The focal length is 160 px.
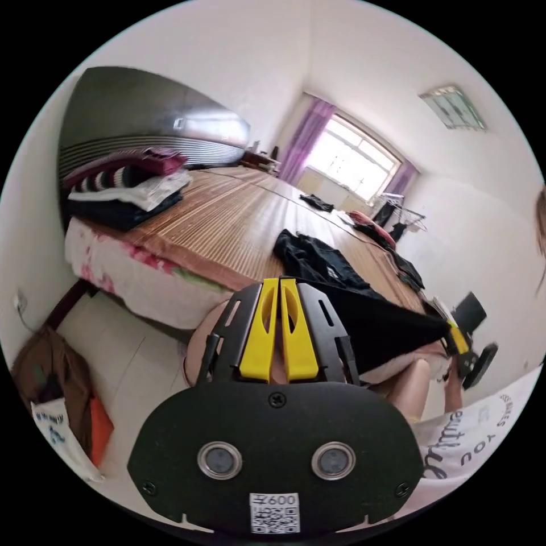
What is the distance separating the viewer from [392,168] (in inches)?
153.38

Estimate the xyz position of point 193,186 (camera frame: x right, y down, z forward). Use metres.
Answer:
(-0.508, -0.565, 0.812)

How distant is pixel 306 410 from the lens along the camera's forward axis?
0.140ft

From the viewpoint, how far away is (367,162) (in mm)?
4062

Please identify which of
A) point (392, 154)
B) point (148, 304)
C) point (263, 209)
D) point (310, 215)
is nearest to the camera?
point (148, 304)

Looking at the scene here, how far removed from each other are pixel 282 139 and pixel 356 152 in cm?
248.4

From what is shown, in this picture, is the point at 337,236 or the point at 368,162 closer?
the point at 337,236

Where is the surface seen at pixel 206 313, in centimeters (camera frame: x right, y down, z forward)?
(-18.6, 9.5, 40.2)

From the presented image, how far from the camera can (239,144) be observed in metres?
1.843

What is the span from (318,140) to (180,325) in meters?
5.812

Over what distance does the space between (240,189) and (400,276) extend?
151.0cm

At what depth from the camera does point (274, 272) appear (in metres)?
0.538

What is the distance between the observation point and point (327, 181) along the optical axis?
465.1 cm

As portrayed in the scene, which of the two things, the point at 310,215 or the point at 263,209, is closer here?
the point at 263,209

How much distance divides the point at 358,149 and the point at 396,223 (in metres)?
3.076

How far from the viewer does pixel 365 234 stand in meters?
1.740

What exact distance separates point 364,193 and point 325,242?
17.660ft

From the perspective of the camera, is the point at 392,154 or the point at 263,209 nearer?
the point at 263,209

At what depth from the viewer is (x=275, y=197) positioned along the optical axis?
49.39 inches

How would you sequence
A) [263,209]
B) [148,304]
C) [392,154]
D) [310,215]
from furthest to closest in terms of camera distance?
[392,154] > [310,215] > [263,209] > [148,304]

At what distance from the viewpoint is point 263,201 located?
1.045 m

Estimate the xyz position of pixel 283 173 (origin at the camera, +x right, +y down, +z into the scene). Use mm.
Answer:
(254, -3404, 4542)

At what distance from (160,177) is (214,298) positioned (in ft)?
1.464
